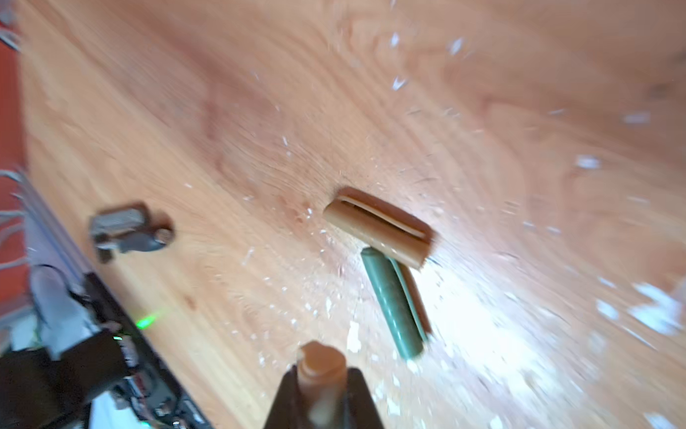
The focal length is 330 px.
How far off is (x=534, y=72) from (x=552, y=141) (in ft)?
0.084

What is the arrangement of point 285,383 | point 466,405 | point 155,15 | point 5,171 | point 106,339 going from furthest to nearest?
point 5,171
point 106,339
point 155,15
point 466,405
point 285,383

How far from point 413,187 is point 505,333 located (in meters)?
0.076

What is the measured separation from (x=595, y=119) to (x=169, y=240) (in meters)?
0.299

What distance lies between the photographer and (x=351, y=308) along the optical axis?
207mm

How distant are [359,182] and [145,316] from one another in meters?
0.325

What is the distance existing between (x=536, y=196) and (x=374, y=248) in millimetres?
77

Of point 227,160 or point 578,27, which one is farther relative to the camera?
point 227,160

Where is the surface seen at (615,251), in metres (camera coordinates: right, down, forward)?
(0.102, 0.013, 0.132)

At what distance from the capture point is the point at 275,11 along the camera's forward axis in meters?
0.175

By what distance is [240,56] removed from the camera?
0.643 ft

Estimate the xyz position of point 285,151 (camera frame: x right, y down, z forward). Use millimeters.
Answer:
(-36, -36, 200)

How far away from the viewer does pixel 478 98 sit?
139 mm

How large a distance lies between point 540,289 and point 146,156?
297mm

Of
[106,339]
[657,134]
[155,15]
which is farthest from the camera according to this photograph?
[106,339]

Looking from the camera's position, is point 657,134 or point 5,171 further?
point 5,171

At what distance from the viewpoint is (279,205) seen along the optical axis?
21.5 cm

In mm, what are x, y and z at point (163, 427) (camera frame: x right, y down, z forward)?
(-217, 238, 400)

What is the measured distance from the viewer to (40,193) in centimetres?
44.8

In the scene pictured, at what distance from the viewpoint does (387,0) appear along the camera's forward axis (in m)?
0.146

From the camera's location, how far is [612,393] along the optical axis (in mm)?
148

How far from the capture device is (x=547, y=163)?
0.441 feet
